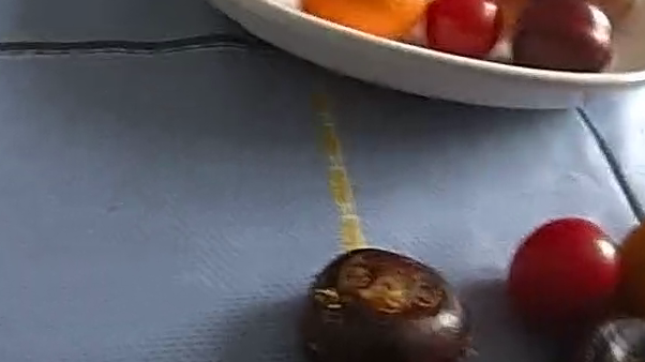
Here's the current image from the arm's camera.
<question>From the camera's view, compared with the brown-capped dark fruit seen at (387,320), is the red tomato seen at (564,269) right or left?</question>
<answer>right</answer>
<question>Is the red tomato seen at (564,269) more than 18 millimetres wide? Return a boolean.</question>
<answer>true</answer>
